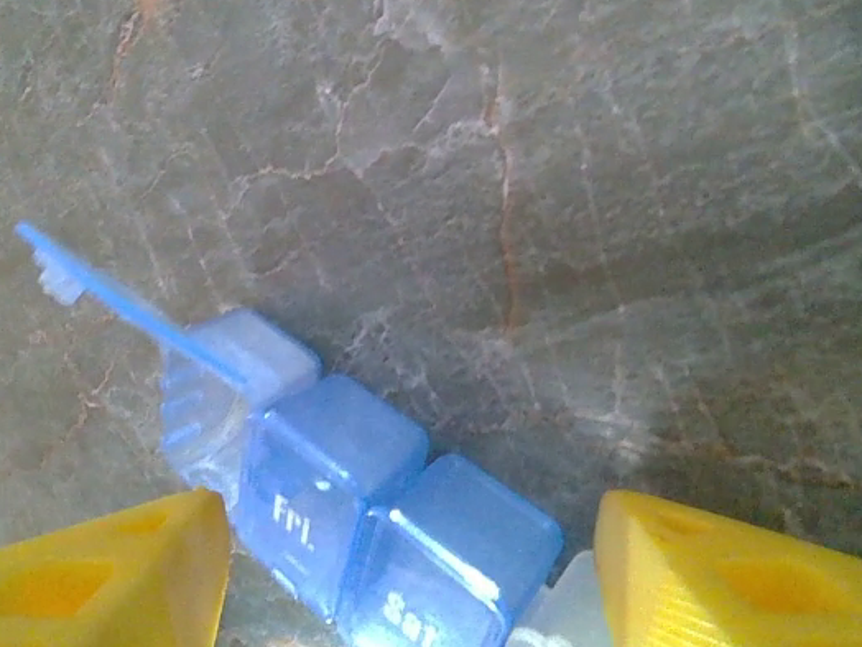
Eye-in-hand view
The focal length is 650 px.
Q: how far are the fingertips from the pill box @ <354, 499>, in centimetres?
~1.0 cm
